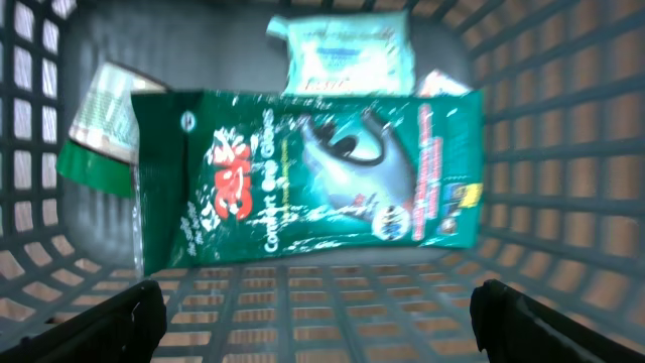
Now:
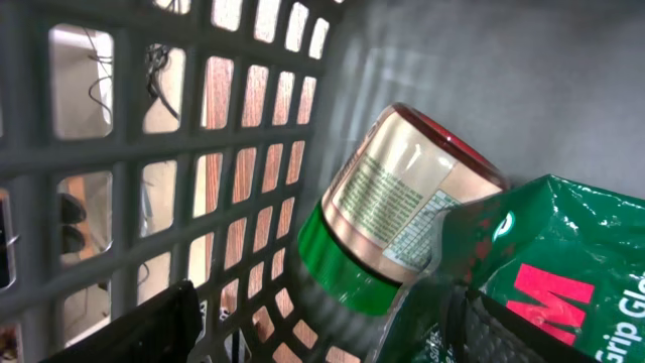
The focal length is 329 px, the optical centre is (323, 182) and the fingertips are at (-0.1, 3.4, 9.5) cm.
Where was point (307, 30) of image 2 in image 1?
[37, 25]
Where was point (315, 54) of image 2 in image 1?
[50, 45]
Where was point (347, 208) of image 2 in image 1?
[82, 120]
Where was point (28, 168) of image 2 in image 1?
out of view
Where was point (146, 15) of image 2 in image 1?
out of view
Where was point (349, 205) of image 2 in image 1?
[83, 118]
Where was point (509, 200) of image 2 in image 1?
[180, 98]
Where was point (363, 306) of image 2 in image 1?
[111, 184]
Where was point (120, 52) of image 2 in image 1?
out of view
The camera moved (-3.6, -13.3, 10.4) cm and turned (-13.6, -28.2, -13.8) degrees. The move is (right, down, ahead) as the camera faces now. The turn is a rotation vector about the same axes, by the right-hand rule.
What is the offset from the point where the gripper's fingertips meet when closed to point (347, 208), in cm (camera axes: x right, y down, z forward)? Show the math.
In image 1: (82, 120)
Lens distortion: small
Corrected for the turn = (82, 120) rotated by (13.6, 28.2, 13.8) degrees = (293, 20)
Disparity in y = 20 − 208 = -188 px
Pixels from centre = 20 − 182 = -162 px
Depth = (focal length × move down − pixels from centre × move ahead) ÷ disparity = (329 × (-13.3) − (-162) × 10.4) ÷ (-188) = (-4375.7 − (-1684.8)) ÷ (-188) = -2690.9 ÷ (-188) = 14.3 cm
Right of the camera = (x − centre x) × depth ÷ focal length = (347 − 323) × 14.3 ÷ 329 = 1.0 cm
Down from the camera = (y − centre y) × depth ÷ focal length = (208 − 182) × 14.3 ÷ 329 = 1.1 cm
Offset = (right, down, depth) − fingertips = (1.0, 1.1, 14.3) − (-0.1, 3.4, 9.5) = (1.1, -2.3, 4.8) cm
If I closed now, would that point be between the fingertips? no
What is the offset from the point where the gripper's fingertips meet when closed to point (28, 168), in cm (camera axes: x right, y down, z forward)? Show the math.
In image 1: out of view, so can't triangulate
Depth by eye ≈ 8.2 cm
Right of the camera ≈ -7.5 cm
Down from the camera ≈ -0.3 cm
Offset = (right, down, depth) − fingertips = (-7.5, -0.3, 8.2) − (-0.1, 3.4, 9.5) = (-7.4, -3.7, -1.3) cm
If I closed now, would that point be between the fingertips? no
